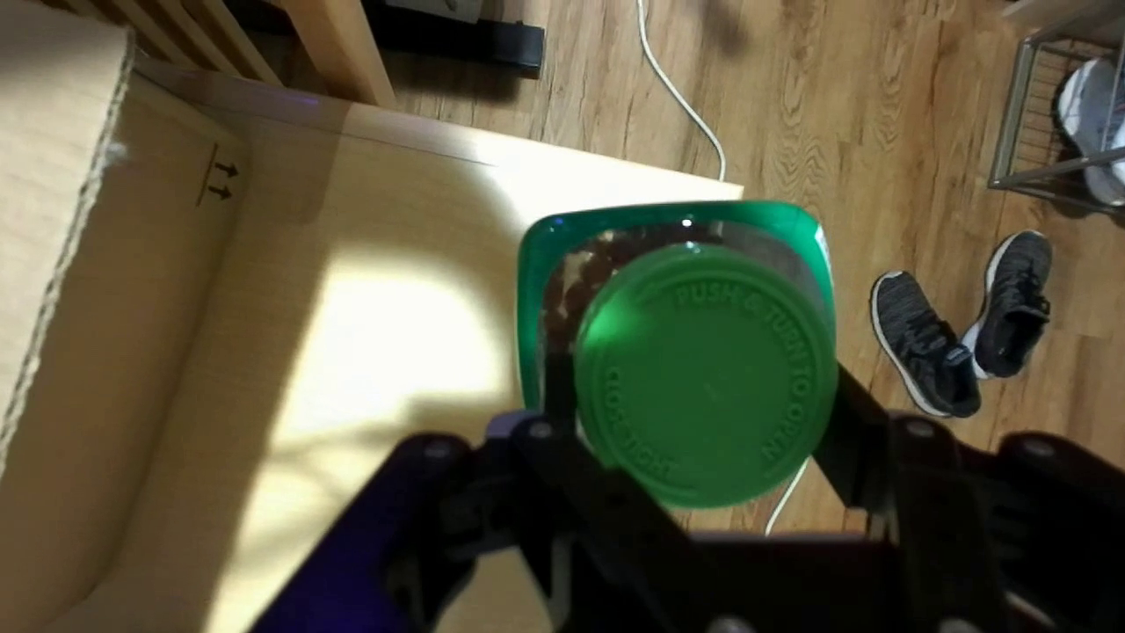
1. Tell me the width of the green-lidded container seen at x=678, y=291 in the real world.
Approximately 7.9 cm
